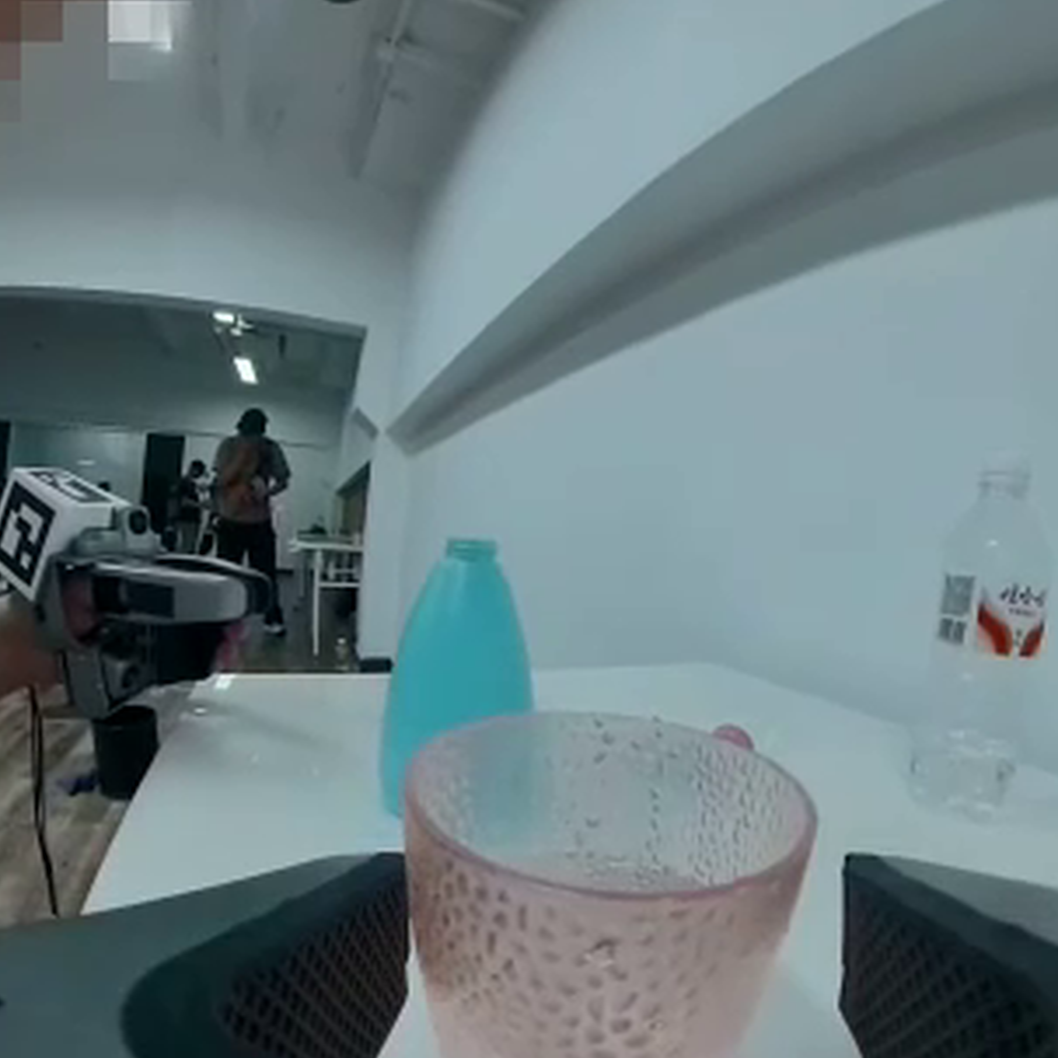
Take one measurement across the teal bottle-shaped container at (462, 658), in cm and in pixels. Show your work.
Physical size: about 6.7 cm
Opposite edges: (396, 668), (530, 691)
Size in pixels = sqrt((530 - 396)^2 + (691 - 668)^2) = 136 px
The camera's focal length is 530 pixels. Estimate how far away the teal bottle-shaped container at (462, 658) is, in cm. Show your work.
Depth = focal length * physical size / size in pixels = 530 * 6.7 / 136 = 26.1 cm
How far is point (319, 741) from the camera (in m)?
0.330
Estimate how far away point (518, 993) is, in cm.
7.1
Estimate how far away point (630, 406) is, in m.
1.043
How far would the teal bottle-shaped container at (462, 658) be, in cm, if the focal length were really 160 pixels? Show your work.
Depth = focal length * physical size / size in pixels = 160 * 6.7 / 136 = 7.9 cm
